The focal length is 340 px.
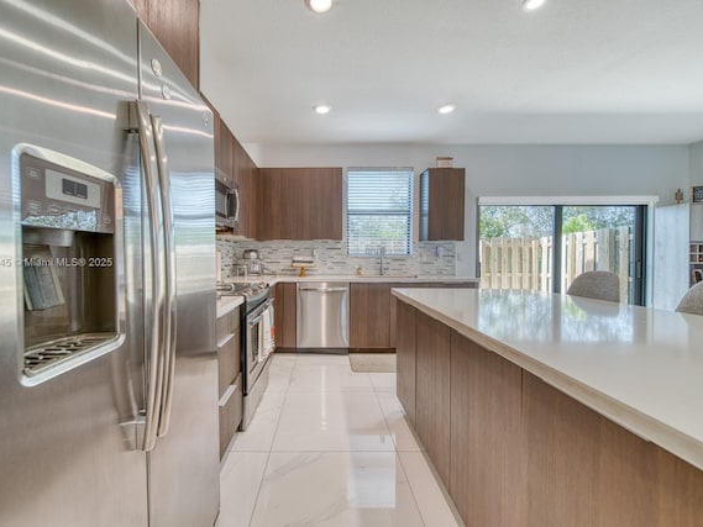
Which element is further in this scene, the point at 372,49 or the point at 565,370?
the point at 372,49

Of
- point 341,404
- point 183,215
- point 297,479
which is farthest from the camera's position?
point 341,404

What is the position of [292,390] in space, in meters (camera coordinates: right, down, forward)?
(-0.51, 1.10, 2.94)

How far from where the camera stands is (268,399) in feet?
9.04

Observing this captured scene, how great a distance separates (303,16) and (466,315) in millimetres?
2022

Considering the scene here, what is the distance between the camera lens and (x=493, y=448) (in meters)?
1.14

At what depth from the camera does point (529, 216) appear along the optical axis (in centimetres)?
471

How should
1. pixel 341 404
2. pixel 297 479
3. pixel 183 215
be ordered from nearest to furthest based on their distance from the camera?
pixel 183 215 → pixel 297 479 → pixel 341 404

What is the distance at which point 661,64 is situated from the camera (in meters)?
2.67

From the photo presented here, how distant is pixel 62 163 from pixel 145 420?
23.4 inches

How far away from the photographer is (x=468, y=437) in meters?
1.34

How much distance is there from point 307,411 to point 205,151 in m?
1.99

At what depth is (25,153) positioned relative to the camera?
52 centimetres

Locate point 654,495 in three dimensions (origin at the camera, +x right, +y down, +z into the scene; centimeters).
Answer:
(54, 42, 62)

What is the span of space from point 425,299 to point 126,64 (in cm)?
166

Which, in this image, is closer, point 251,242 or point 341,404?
point 341,404

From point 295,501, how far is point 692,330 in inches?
67.9

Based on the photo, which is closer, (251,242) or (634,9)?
(634,9)

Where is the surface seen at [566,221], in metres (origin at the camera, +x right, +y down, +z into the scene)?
(2.94, -0.58, 4.69)

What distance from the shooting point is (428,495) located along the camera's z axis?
1.66m

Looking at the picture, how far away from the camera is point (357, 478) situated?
5.86 ft

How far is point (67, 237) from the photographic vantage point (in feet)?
2.20

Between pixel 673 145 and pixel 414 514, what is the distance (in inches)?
231
